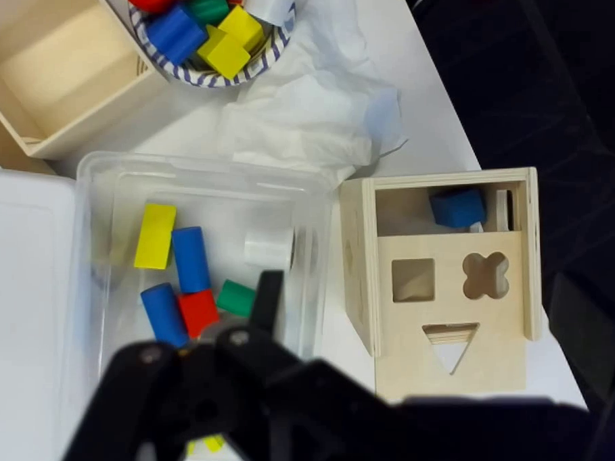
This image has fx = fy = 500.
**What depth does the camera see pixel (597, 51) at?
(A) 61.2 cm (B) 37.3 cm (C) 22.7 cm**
B

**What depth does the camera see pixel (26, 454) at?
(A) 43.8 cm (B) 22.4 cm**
A

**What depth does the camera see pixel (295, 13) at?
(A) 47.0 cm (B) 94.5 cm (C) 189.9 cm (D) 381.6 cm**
A

